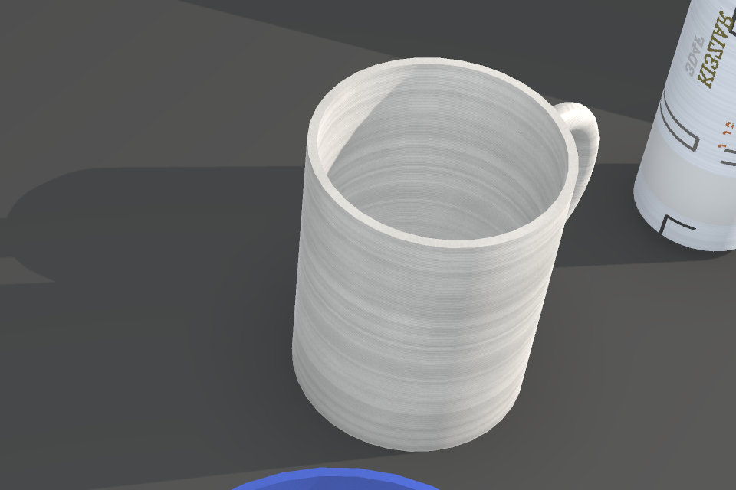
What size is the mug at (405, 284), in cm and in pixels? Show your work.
Real size ≈ 13.1 cm
Opposite edges: (355, 437), (478, 64)
Apparent size = √((478 − 355)² + (437 − 64)²) = 393 px
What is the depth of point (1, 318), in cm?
51.5
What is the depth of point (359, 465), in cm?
48.6
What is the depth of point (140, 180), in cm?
56.6
